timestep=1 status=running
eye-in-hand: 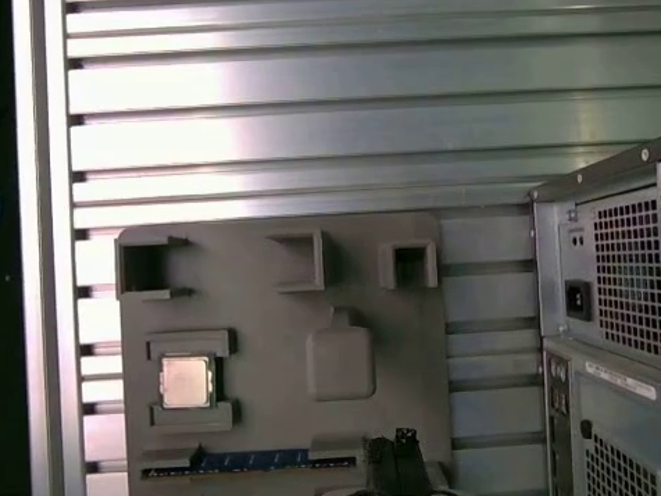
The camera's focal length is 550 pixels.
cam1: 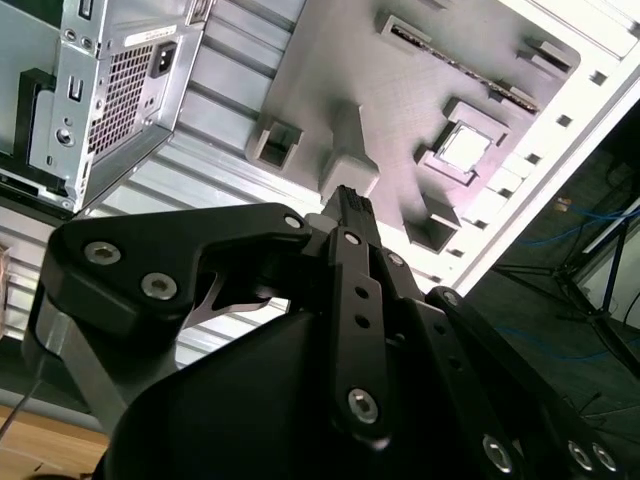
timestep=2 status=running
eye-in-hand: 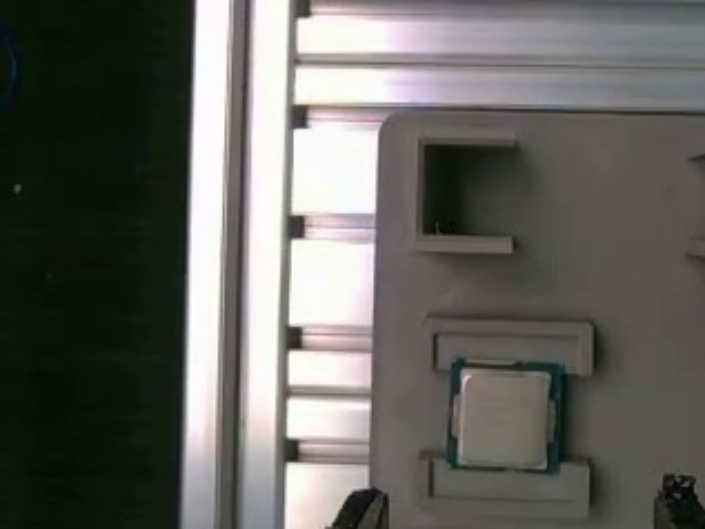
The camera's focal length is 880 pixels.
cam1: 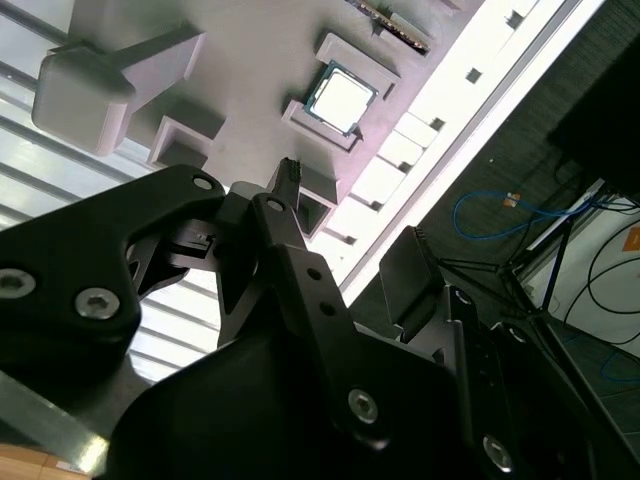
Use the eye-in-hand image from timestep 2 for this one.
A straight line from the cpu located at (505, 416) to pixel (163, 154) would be 99.4 cm long.
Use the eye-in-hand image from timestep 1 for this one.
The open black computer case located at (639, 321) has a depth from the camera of 26.5 cm.
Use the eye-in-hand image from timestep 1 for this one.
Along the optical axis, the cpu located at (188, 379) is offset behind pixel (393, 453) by 21.8 cm.
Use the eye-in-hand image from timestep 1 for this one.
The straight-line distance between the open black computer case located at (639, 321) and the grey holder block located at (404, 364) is 15.7 cm.
